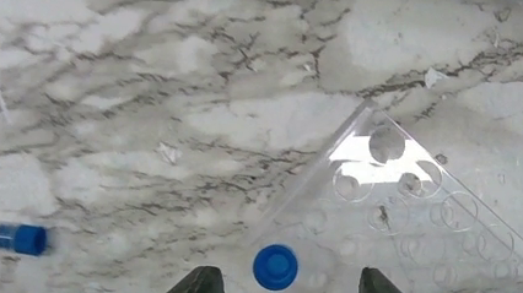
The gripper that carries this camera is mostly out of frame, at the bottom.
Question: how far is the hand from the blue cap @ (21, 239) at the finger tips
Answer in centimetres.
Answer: 13.8

